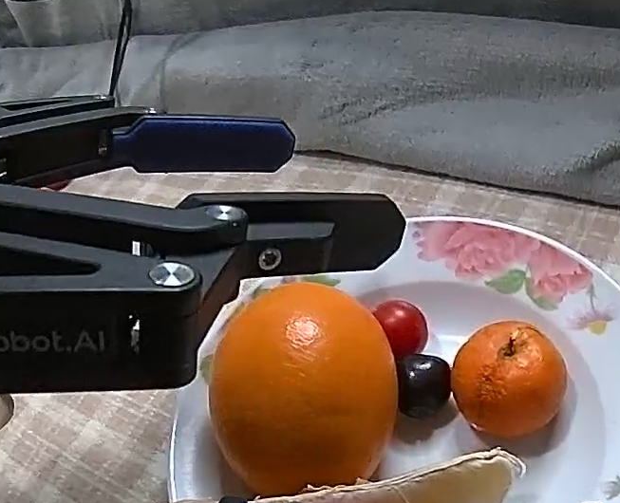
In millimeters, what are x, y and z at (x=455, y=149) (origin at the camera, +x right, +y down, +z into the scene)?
(74, -55, 299)

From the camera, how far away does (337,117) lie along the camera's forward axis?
1.072ft

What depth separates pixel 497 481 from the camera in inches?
6.29

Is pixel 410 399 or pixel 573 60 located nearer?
pixel 410 399

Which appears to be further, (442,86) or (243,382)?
(442,86)

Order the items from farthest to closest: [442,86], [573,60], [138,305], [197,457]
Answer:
[442,86] → [573,60] → [197,457] → [138,305]

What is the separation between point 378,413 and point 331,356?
0.93 inches

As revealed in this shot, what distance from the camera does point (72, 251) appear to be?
0.092m

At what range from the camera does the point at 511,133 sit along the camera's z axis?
28.3 centimetres

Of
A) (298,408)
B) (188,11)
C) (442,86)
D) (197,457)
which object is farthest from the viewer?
(188,11)

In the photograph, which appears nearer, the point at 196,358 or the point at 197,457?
the point at 196,358

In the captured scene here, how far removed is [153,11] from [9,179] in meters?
0.311

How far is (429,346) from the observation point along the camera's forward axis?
0.747ft

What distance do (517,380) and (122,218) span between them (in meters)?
0.132

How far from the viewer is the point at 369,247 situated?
0.458 ft

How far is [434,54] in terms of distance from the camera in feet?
0.969

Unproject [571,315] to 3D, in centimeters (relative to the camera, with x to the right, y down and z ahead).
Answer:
(9.6, 2.2, 20.1)

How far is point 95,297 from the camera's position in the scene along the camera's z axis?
83 mm

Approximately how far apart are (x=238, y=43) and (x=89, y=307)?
30.6 cm

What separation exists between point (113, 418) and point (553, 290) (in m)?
0.204

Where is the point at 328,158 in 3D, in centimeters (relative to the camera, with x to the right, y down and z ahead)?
(1.0, -5.7, 35.3)

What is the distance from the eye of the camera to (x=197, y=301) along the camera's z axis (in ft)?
0.291

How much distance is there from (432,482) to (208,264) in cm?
10.1
